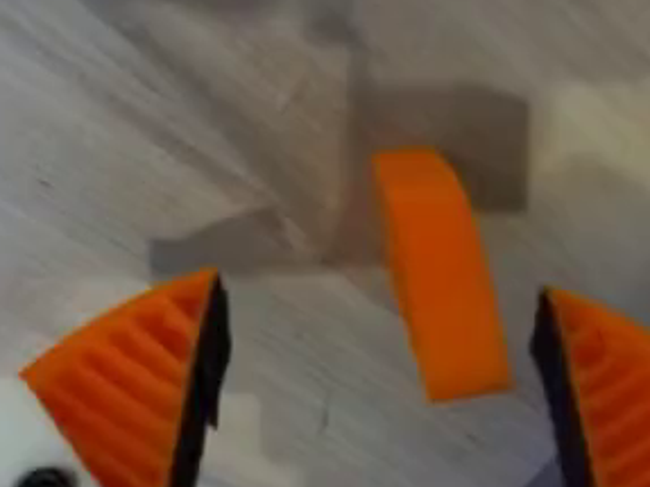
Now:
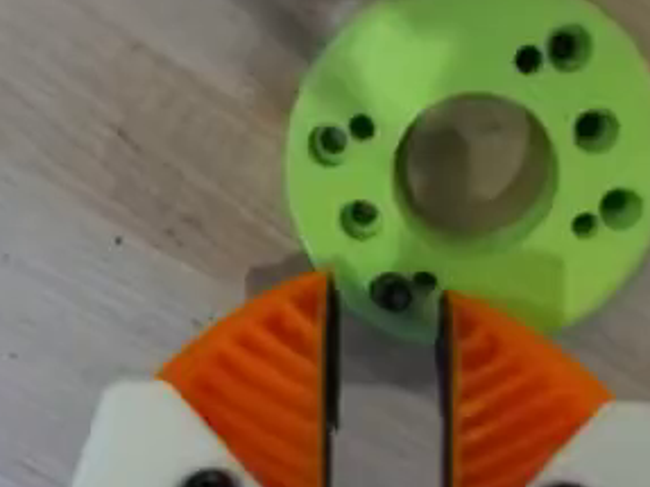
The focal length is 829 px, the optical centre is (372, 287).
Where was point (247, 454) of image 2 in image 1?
moved
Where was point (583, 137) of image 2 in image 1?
out of view
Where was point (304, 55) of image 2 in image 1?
out of view
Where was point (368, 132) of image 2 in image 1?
out of view
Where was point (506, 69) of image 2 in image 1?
out of view
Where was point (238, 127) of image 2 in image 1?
out of view
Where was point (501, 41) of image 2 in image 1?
out of view
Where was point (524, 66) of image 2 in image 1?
out of view
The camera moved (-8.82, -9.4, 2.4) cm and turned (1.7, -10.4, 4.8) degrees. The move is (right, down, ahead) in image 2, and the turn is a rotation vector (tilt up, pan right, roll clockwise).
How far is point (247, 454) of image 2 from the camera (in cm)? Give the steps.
Match in image 1: it moved, so can't triangulate
Estimated depth ~ 15.0 cm
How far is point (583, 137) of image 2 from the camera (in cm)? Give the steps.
Match in image 1: out of view, so can't triangulate
Estimated depth ~ 19.7 cm
